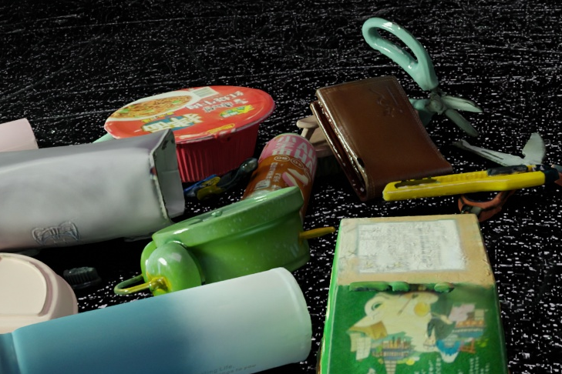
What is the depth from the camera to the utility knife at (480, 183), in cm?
62.5
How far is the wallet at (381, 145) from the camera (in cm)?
69.5
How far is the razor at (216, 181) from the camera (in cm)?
68.0
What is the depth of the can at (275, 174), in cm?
65.6
